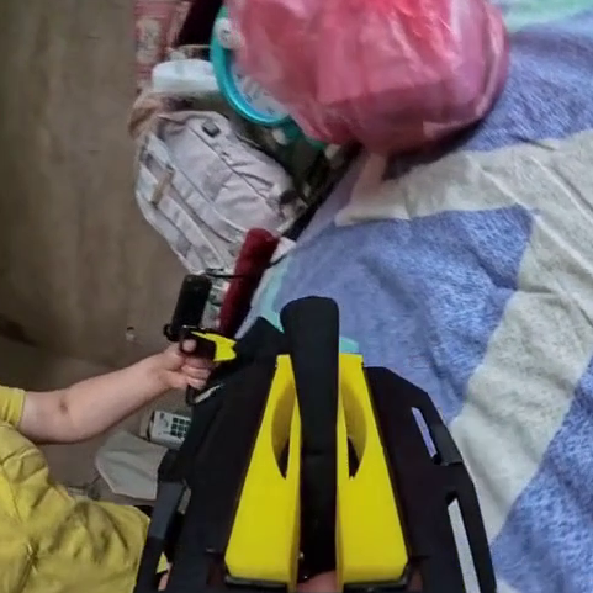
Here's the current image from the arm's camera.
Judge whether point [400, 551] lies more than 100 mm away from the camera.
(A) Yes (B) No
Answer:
(B) No
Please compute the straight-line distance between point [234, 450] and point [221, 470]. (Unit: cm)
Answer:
0.6 cm
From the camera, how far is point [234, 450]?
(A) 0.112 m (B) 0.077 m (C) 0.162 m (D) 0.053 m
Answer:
(B) 0.077 m
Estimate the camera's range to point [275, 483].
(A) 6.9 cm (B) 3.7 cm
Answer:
(A) 6.9 cm
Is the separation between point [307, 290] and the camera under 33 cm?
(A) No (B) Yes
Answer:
(A) No
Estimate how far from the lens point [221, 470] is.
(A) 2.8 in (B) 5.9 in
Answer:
(A) 2.8 in
